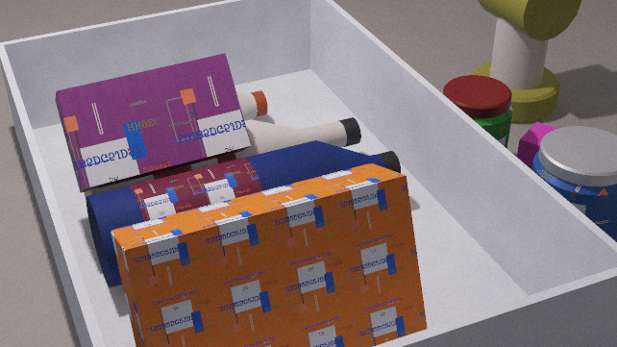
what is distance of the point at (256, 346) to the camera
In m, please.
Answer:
~0.633 m
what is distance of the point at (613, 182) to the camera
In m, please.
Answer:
~0.767 m
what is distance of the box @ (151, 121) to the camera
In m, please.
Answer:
~0.822 m
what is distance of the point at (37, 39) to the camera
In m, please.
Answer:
~0.992 m
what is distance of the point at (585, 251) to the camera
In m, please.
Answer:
~0.714 m
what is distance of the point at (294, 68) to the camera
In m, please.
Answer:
~1.162 m
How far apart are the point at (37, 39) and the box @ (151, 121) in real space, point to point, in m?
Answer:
~0.258 m
